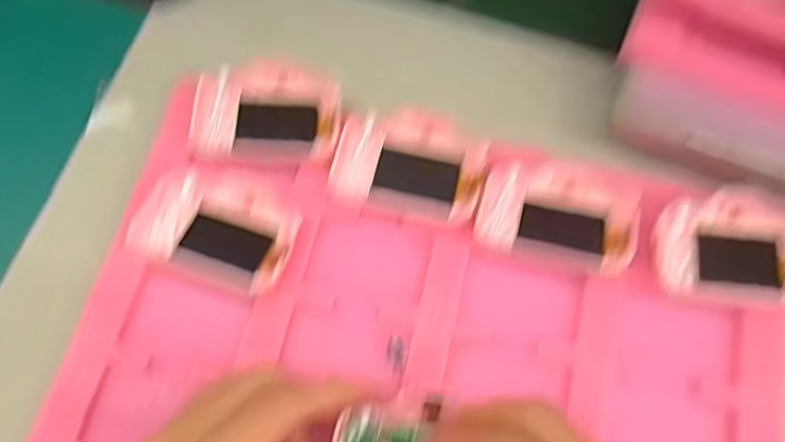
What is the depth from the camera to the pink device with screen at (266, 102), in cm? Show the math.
Edges: (191, 116), (340, 117)
Real size parallel to the image plane ≈ 8.8 cm
Apparent size = √((340 - 191)² + (117 - 116)²) = 149 px
Focal length ≈ 630 px
Depth = focal length · real size / apparent size = 630 · 8.8 / 149 = 37.2 cm
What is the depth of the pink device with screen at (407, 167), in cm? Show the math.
Edges: (338, 142), (482, 184)
Real size parallel to the image plane ≈ 8.6 cm
Apparent size = √((482 - 338)² + (184 - 142)²) = 150 px
Depth = focal length · real size / apparent size = 630 · 8.6 / 150 = 36.1 cm
